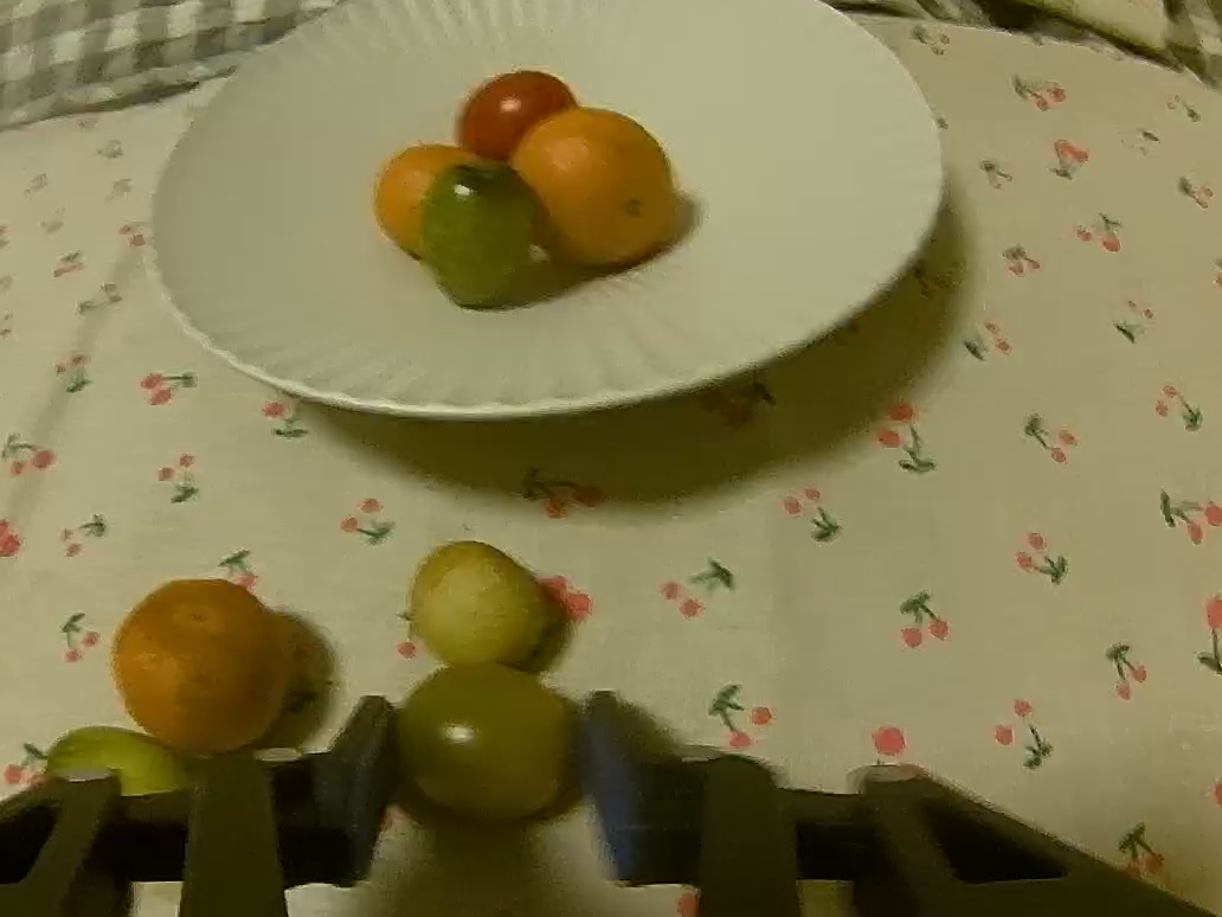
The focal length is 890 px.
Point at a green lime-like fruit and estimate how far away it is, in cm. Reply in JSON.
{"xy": [476, 217], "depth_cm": 19.7}
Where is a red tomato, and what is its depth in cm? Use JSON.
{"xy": [508, 104], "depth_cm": 22.6}
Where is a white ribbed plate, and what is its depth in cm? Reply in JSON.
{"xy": [798, 136], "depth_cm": 22.2}
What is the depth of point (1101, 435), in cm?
17.7
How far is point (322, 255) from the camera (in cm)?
23.2
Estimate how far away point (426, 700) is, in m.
0.14
